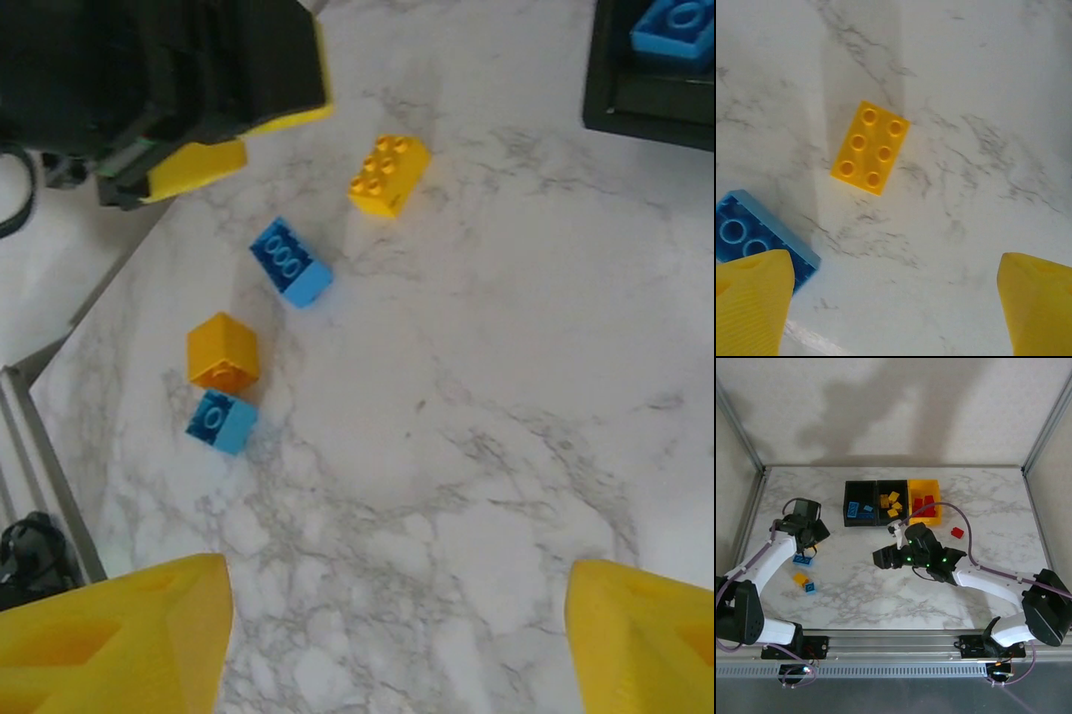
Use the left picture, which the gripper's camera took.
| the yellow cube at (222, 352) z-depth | 359 mm. |
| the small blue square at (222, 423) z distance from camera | 349 mm. |
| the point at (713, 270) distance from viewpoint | 241 mm. |
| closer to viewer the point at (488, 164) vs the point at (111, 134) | The point at (111, 134). |
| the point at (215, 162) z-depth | 308 mm. |
